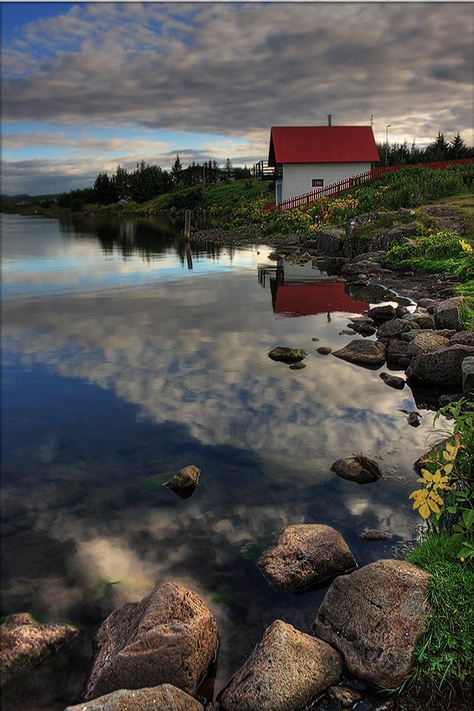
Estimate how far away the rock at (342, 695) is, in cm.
367.2
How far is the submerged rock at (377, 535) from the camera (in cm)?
556.2
